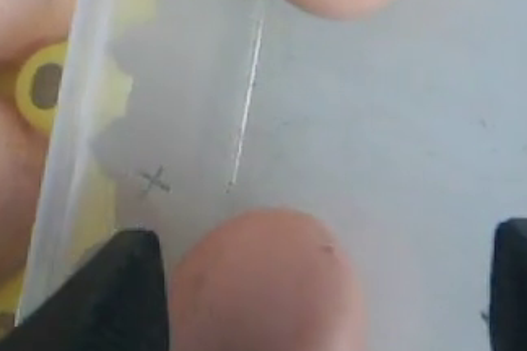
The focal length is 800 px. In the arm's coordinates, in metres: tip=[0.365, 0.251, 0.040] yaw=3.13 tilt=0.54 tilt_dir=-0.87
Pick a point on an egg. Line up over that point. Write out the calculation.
Egg: pixel (264, 335)
Going straight down, the gripper lands at: (414, 227)
Error right in the picture ≈ -0.016 m
Error up in the picture ≈ -0.013 m
Picture right, in the arm's axes = (cos(yaw), sin(yaw)) = (cos(3.13), sin(3.13)) = (-1.000, 0.012)
Picture up, in the arm's axes = (-sin(yaw), cos(yaw)) = (-0.012, -1.000)
Move = error right × picture right + error up × picture up = -0.016 × (-1.000, 0.012) + (-0.013) × (-0.012, -1.000) = (0.016, 0.013) m
Goal = tip + move = (0.365, 0.251) + (0.016, 0.013) = (0.381, 0.264) m
Distance to move = √(0.016² + 0.013²) = 0.021 m
Lined up before the move (within 0.02 m)? 0.021 ≥ 0.02, so no
